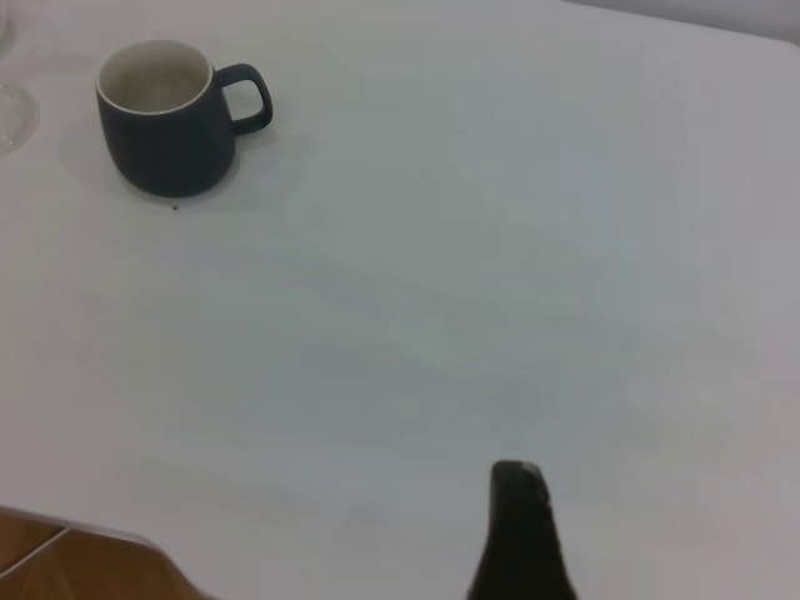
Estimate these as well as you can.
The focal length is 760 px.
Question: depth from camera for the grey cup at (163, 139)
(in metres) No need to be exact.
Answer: I'd say 0.54 m.

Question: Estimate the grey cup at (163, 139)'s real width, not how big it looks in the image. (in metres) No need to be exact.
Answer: It's about 0.11 m across.

